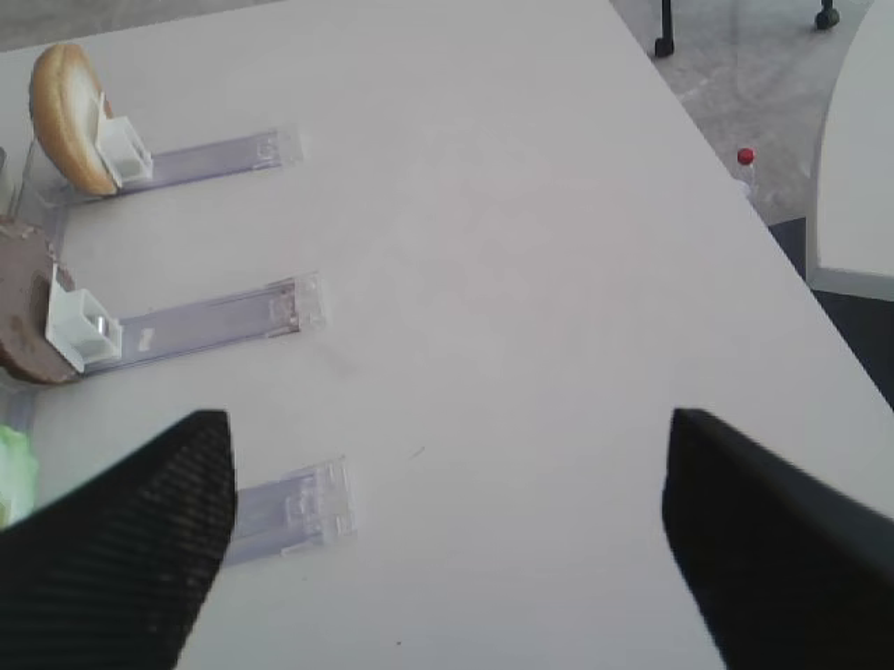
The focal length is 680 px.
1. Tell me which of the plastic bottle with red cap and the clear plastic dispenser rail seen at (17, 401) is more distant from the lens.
the plastic bottle with red cap
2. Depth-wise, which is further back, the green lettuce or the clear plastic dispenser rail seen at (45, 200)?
the clear plastic dispenser rail
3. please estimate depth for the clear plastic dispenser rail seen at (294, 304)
16.0 in
